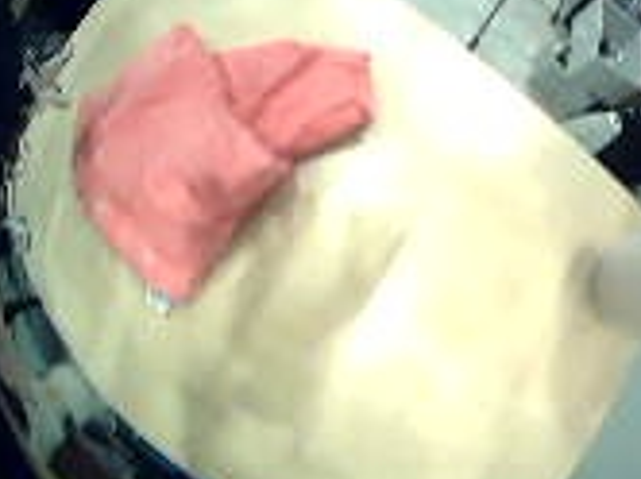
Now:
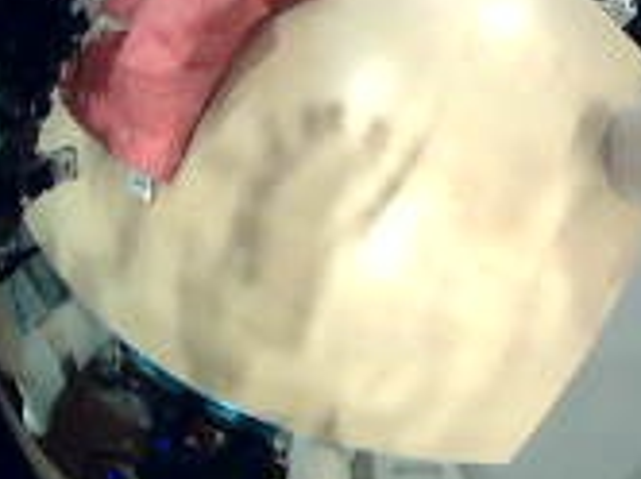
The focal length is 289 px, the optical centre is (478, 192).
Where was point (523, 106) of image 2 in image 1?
[517, 253]
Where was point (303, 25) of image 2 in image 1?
[322, 182]
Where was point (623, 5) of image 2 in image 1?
[608, 121]
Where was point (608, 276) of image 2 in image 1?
[593, 395]
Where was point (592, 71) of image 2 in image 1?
[583, 219]
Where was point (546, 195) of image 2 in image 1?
[536, 330]
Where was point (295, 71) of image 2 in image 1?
[314, 217]
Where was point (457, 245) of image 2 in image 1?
[454, 378]
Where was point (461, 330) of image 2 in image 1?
[454, 450]
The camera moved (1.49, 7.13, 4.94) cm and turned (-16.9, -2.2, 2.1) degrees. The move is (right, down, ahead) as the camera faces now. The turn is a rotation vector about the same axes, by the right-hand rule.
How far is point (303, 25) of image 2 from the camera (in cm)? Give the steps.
In image 1: (322, 182)
Lens distortion: too large to triangulate
Depth: about 25.4 cm
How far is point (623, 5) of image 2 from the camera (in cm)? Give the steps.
In image 1: (608, 121)
Lens distortion: too large to triangulate
Depth: about 79.1 cm
